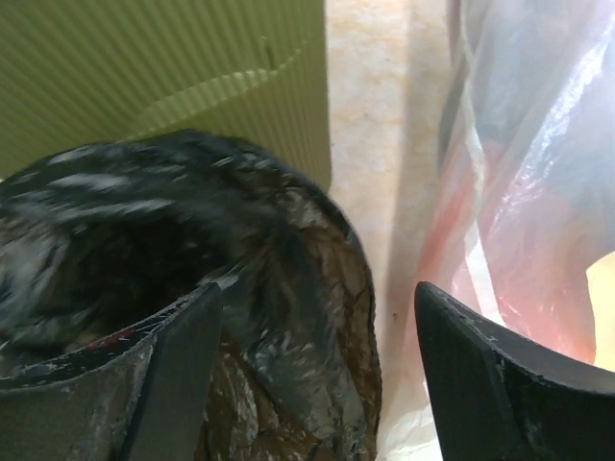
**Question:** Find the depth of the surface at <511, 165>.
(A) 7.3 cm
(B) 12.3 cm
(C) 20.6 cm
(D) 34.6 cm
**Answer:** (C)

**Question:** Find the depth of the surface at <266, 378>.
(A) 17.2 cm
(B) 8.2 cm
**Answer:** (A)

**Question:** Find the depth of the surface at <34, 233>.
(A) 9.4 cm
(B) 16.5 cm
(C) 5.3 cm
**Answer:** (B)

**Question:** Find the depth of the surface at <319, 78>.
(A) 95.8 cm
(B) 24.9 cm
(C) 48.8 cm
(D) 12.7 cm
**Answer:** (B)

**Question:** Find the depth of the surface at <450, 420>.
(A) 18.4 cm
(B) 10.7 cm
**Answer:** (B)

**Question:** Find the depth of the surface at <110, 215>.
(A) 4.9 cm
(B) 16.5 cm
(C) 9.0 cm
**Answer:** (B)

